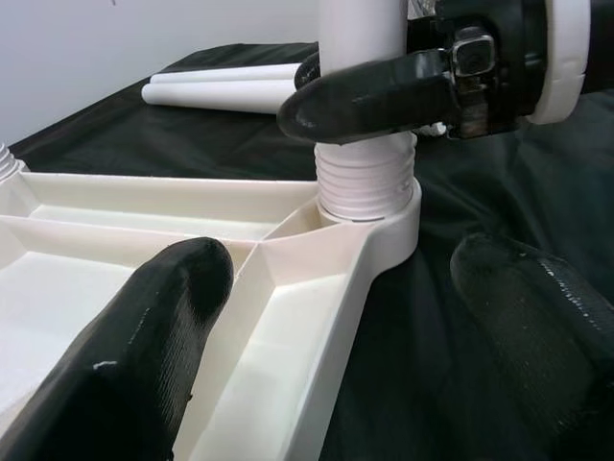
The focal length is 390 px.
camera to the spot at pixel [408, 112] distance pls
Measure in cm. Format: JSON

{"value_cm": 13.1}

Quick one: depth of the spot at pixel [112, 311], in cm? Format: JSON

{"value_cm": 6.4}

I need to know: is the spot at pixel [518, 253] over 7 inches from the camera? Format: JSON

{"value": false}

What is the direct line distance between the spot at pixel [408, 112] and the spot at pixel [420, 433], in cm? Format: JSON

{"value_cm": 11.1}

